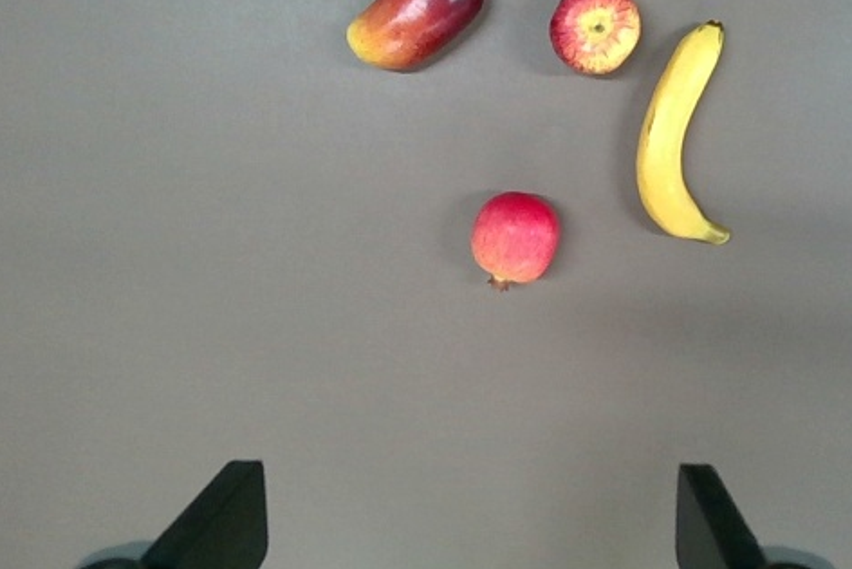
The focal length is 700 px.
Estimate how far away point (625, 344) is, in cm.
66.7
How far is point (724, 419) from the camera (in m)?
0.68
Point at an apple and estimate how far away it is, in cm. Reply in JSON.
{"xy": [596, 27], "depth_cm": 55.2}
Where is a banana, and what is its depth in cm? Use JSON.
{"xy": [676, 129], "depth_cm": 58.7}
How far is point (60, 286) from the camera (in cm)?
69.1
